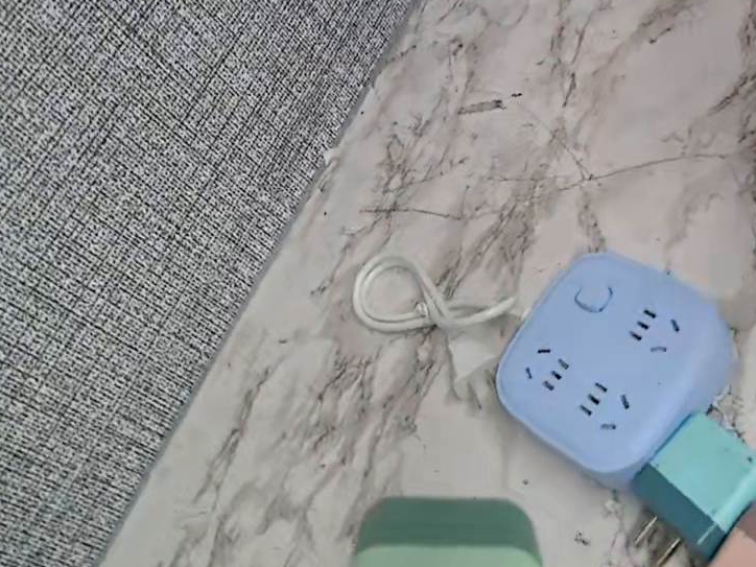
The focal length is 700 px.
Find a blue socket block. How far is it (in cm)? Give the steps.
Pixel: (619, 356)
Edges: (555, 449), (677, 280)
Size in pixels = √((677 - 555)² + (449 - 280)²) = 208 px
True size ≈ 9.8 cm
Distance = focal length · true size / size in pixels = 700 · 9.8 / 208 = 33.0 cm
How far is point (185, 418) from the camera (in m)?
0.550
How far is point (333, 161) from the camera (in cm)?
62.4
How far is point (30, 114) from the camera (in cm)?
49.9
